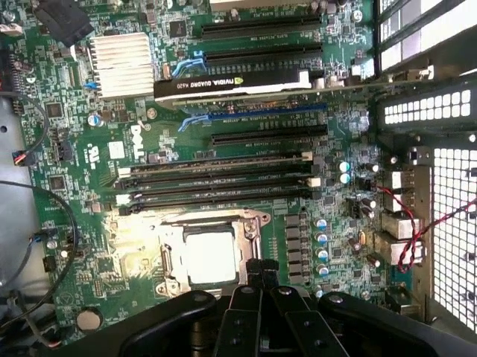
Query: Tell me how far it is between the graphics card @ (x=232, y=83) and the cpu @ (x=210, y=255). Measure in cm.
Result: 14.1 centimetres.
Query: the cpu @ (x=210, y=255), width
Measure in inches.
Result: 1.6 inches.
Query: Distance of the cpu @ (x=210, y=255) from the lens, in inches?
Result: 9.5 inches.
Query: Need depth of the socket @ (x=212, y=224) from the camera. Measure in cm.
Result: 24.2 centimetres.
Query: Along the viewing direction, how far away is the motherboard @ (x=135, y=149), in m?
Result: 0.238 metres.
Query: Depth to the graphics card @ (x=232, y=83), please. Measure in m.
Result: 0.162 metres.
